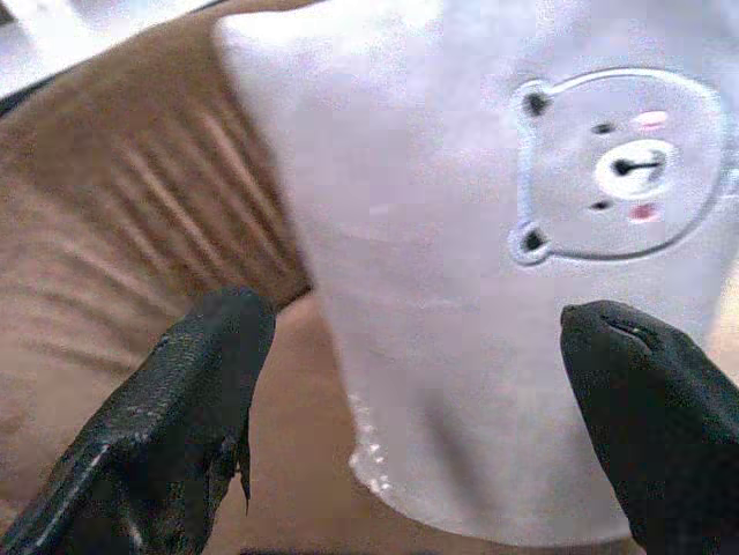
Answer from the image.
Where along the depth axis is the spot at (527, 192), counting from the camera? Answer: The camera is 8.4 in from the spot at (527, 192).
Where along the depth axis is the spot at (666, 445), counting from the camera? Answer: The camera is 2.8 in from the spot at (666, 445).
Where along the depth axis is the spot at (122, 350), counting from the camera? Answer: The camera is 21.7 in from the spot at (122, 350).
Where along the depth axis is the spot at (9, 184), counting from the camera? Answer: The camera is 20.5 in from the spot at (9, 184).
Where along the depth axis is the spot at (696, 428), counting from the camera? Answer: The camera is 2.6 in from the spot at (696, 428).
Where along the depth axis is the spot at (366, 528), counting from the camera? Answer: The camera is 18.1 in from the spot at (366, 528).
